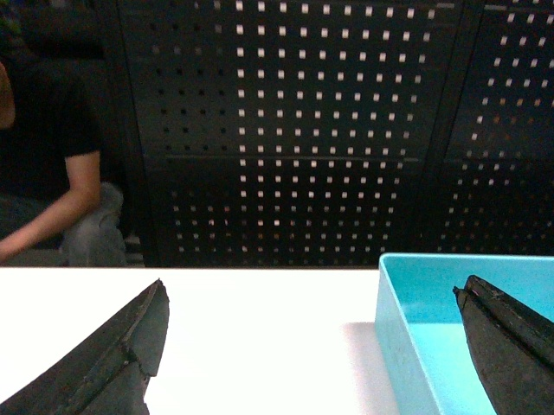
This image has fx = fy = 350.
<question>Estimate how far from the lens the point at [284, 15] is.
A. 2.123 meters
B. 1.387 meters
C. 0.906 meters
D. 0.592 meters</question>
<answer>D.</answer>
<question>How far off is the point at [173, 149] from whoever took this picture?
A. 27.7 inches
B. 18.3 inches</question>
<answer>A.</answer>
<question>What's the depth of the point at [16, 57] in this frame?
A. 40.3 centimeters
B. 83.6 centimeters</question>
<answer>B.</answer>
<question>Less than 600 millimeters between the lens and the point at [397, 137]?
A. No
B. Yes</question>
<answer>A.</answer>
